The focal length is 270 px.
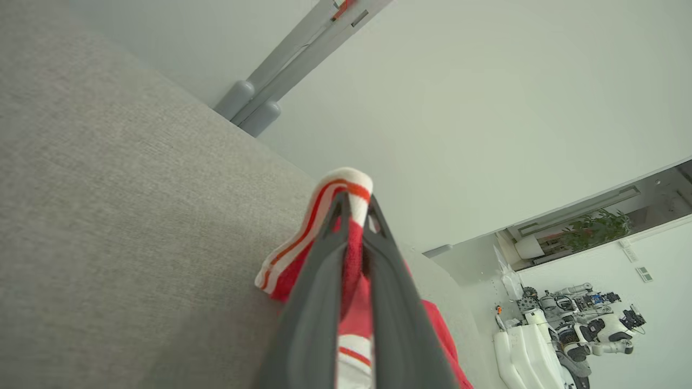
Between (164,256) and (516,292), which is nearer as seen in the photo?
(164,256)

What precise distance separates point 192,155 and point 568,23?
66.2cm

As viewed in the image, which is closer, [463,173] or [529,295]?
[463,173]

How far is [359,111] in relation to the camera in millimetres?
600

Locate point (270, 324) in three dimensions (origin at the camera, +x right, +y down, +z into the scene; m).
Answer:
(-0.056, 0.103, 0.196)

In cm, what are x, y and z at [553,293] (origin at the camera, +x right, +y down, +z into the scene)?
(237.9, 122.9, 293.4)

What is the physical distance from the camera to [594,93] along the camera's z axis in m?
0.588

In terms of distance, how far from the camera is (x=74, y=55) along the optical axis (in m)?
0.181

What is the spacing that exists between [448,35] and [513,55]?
0.147m

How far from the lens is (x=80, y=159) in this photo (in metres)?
0.153

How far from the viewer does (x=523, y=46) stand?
0.503 metres

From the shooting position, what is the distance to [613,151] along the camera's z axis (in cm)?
74.0

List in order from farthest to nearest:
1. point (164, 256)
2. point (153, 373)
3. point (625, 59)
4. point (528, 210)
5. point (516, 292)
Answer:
1. point (516, 292)
2. point (528, 210)
3. point (625, 59)
4. point (164, 256)
5. point (153, 373)

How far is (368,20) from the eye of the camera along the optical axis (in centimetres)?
45.8

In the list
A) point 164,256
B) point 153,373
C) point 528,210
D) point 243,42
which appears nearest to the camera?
point 153,373

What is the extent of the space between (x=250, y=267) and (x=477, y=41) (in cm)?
55.0

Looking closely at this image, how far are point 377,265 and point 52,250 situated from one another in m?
0.163

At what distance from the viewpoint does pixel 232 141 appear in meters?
0.267

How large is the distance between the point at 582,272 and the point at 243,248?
13.607 ft

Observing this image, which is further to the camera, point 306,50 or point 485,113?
point 485,113

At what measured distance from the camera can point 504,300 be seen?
109.33 inches

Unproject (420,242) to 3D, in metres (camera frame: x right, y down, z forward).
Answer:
(0.313, 0.236, 1.102)

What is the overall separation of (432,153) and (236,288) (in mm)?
630
